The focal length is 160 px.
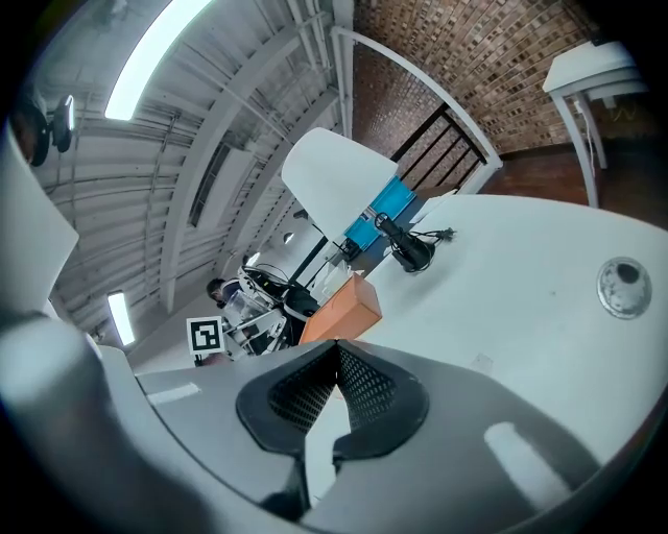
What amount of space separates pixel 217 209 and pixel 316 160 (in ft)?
9.781

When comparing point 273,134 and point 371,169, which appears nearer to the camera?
point 371,169

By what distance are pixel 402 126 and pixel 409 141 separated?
151.9cm

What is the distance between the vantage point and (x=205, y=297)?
3.378 m

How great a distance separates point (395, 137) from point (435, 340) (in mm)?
3816

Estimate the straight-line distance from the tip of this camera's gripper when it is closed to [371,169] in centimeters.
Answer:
24.5

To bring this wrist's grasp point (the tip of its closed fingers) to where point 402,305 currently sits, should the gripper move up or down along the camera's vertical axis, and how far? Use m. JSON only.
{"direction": "down", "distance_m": 0.040}

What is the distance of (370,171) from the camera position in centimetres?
23.0

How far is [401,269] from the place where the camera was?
413 millimetres

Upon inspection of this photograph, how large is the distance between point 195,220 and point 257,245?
2.749 meters

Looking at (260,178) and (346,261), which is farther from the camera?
(260,178)

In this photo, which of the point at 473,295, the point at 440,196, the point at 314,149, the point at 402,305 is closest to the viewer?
the point at 473,295

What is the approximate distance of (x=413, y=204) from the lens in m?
0.661

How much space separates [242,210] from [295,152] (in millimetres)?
4048

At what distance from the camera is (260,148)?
2541mm

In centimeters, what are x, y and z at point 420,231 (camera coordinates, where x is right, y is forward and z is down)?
(26.6, 45.7, -9.6)

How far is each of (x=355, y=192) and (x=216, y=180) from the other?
8.547ft

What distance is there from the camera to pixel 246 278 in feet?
3.607

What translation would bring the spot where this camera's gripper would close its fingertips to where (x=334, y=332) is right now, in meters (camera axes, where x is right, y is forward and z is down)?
(0.005, 0.260, 0.121)

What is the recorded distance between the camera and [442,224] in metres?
0.369

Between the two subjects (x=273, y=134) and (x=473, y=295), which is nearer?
(x=473, y=295)

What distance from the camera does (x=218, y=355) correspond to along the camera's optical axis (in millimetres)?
222

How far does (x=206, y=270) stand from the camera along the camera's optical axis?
11.388ft

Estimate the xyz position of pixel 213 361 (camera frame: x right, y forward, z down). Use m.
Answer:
(-0.223, 0.216, 0.183)

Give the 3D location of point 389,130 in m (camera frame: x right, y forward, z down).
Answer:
(1.113, 2.586, -2.679)

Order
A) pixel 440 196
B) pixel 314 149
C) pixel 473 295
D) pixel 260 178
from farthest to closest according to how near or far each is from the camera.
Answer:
pixel 260 178, pixel 440 196, pixel 314 149, pixel 473 295

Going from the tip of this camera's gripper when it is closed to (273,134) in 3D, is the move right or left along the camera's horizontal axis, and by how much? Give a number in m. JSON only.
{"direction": "left", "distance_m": 1.218}
